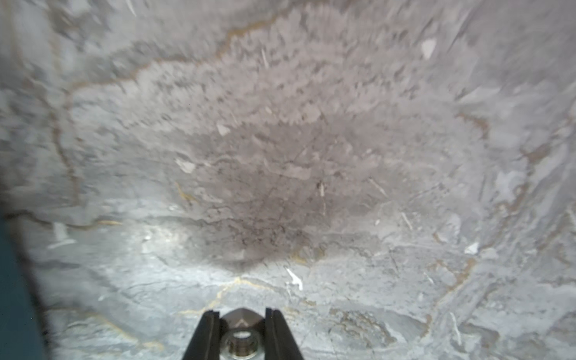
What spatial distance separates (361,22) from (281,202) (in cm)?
6.5

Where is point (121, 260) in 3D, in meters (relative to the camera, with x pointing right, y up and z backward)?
(-0.070, -0.032, -0.100)

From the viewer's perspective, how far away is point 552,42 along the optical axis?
0.109 meters

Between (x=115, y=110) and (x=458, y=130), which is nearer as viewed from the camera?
(x=115, y=110)

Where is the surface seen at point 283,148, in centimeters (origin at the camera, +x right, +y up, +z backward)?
(-0.2, 1.1, -9.9)

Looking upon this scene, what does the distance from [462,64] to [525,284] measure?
0.353 feet

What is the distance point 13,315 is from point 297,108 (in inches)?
5.00

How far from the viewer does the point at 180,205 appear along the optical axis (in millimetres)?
98

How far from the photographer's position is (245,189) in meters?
0.101

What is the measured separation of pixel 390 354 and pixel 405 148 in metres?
0.103

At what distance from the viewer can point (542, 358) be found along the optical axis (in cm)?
16.8

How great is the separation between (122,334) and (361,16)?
15.7 cm

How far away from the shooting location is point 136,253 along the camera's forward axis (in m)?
0.100

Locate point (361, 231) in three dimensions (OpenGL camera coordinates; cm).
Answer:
(3.0, -2.0, -11.8)

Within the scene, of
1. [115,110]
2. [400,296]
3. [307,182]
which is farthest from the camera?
[400,296]

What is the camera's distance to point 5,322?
0.255ft

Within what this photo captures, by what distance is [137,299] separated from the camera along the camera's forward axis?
10.7 centimetres

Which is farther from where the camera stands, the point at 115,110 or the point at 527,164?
the point at 527,164

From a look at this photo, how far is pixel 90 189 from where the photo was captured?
0.089 metres

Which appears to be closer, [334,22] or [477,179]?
[334,22]

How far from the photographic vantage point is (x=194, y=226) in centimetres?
10.2

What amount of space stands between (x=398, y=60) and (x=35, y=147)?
0.133m

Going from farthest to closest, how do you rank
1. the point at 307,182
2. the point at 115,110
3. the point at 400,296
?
the point at 400,296 > the point at 307,182 > the point at 115,110
